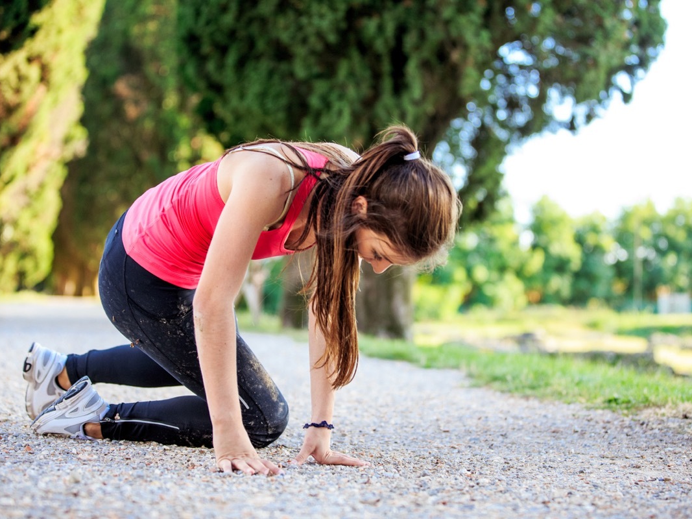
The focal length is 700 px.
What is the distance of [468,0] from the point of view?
8.33m

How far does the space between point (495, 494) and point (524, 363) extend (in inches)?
153

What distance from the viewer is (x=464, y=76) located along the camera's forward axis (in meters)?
8.33

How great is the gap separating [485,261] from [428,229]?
3544cm

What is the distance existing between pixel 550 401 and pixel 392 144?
2.64 meters

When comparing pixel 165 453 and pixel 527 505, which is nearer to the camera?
pixel 527 505

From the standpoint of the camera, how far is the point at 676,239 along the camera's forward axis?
45528 millimetres

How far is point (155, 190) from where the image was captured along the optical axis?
263 cm

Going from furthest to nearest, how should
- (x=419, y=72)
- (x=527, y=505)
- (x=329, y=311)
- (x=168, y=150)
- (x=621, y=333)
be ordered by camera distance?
(x=621, y=333) → (x=168, y=150) → (x=419, y=72) → (x=329, y=311) → (x=527, y=505)

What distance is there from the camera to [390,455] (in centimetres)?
278

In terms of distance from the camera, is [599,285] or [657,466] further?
[599,285]

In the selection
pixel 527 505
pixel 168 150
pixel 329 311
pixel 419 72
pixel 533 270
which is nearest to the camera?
pixel 527 505

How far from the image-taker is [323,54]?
8991 mm

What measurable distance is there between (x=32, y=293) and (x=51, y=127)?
11.2 m

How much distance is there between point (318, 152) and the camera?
239 centimetres

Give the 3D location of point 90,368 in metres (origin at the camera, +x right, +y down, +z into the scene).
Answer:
(-1.11, 0.47, 3.03)

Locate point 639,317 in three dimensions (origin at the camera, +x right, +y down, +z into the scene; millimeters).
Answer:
(12089, 2389, 28864)

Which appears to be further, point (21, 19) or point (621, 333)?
point (621, 333)

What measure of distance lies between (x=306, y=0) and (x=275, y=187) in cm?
712

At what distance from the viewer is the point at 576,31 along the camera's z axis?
347 inches

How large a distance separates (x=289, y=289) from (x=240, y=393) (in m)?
8.47

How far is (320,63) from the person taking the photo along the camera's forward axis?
9046 millimetres

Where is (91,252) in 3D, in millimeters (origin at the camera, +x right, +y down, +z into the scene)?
(-8579, -229, 23527)
